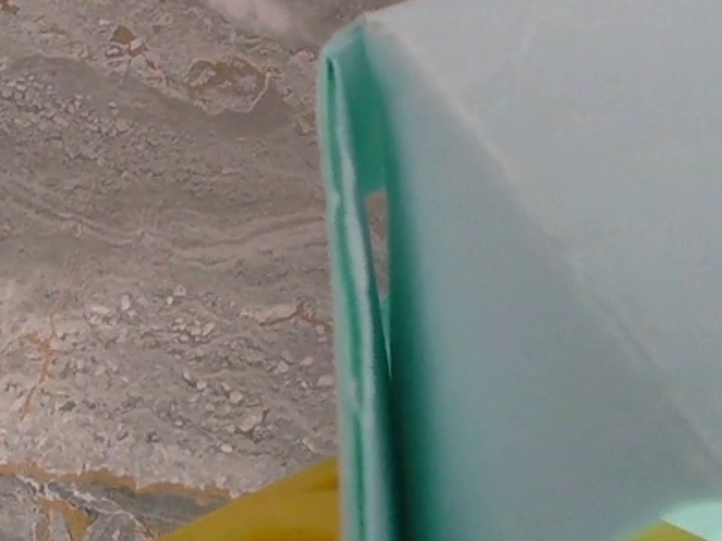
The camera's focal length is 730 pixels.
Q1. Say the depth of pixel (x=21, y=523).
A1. 18.7 centimetres

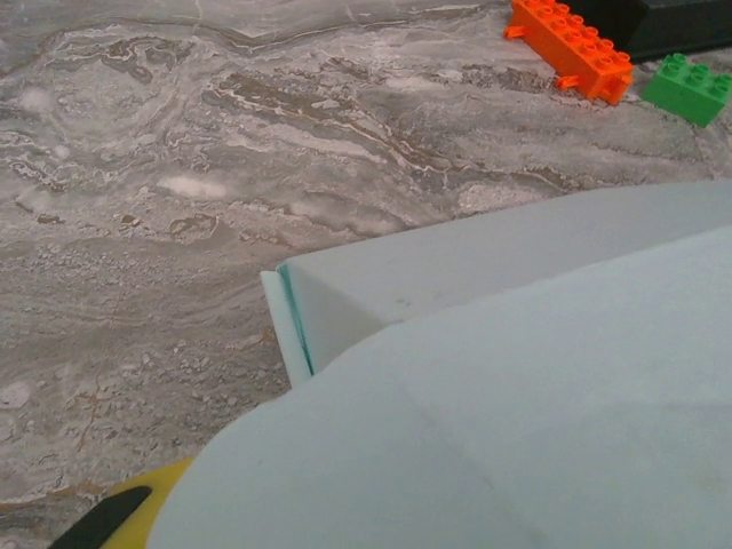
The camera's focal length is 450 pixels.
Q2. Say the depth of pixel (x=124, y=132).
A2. 23.8 centimetres

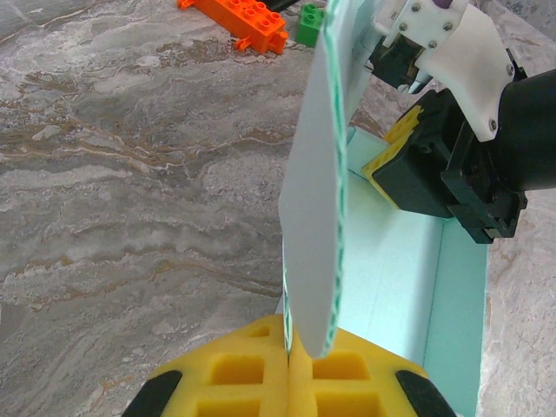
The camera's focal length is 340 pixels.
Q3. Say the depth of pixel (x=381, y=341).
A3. 20.9 centimetres

